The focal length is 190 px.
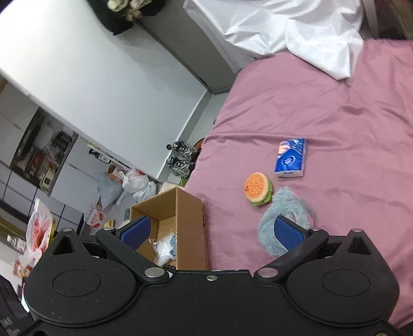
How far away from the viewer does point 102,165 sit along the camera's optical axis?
7.015ft

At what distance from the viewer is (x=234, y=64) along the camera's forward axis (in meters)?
0.783

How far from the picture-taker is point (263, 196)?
31.4cm

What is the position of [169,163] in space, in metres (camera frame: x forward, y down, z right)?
(1.326, -0.054, -0.295)

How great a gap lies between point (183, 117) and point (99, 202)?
157.0cm

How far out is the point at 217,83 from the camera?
5.021ft

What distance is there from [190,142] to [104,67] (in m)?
0.888

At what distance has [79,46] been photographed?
2.851 ft

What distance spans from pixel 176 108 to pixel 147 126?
0.292m

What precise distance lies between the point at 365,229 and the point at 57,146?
9.143 ft

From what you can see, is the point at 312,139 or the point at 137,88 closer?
the point at 312,139

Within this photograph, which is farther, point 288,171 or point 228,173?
point 228,173

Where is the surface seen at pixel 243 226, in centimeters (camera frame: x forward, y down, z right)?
(34.0, 10.1, 5.8)

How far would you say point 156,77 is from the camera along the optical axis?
4.325 feet

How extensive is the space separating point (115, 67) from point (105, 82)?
12.7 centimetres

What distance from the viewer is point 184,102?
1.520 meters

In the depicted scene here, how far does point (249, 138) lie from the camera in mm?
422

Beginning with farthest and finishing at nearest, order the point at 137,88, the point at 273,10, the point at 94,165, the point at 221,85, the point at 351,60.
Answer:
the point at 94,165
the point at 221,85
the point at 137,88
the point at 273,10
the point at 351,60

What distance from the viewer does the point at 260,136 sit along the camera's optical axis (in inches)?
15.69

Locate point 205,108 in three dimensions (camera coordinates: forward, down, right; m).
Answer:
(1.640, -0.549, -0.052)

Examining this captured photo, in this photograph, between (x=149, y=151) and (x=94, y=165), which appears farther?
(x=94, y=165)

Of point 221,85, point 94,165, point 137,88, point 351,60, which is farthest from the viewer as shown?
point 94,165

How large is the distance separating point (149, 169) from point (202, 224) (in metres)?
1.125
